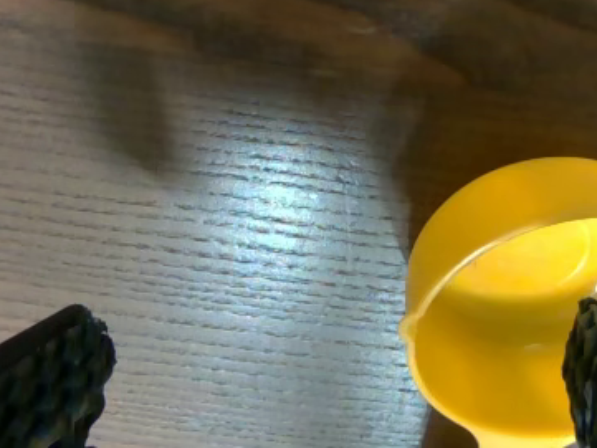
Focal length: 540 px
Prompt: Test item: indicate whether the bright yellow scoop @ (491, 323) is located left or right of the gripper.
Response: Right.

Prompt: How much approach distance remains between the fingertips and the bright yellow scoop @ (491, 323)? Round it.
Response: 0.03 metres.

